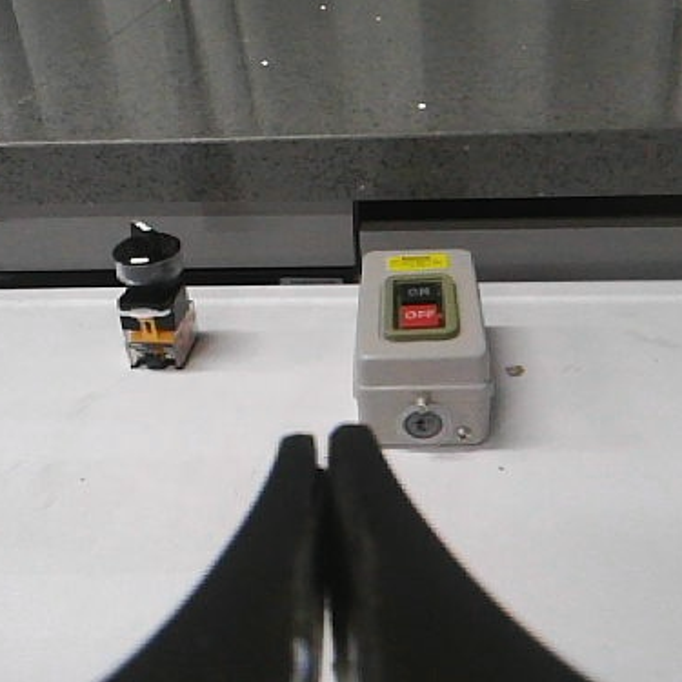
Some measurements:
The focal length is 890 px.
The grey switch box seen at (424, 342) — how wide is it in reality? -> about 57mm
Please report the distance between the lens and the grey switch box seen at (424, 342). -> about 385mm
